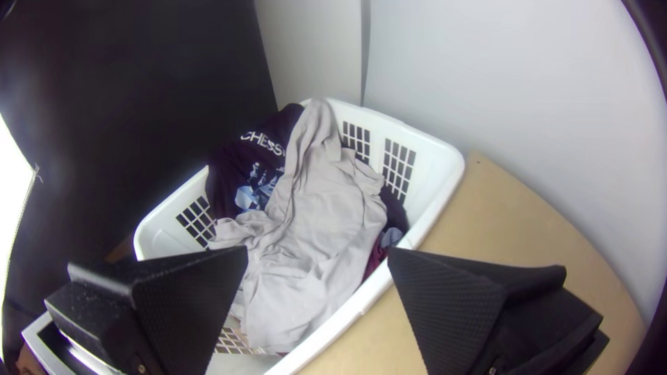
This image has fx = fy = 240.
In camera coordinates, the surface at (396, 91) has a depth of 61.4 cm.
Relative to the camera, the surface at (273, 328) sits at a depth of 38.0 cm.
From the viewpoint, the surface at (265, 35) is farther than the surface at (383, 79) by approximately 26.1 cm.
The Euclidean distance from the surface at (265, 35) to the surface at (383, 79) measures 62.2 cm.
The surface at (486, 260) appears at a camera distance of 27.8 cm.
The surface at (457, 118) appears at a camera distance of 51.0 cm.
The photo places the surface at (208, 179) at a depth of 46.6 cm.
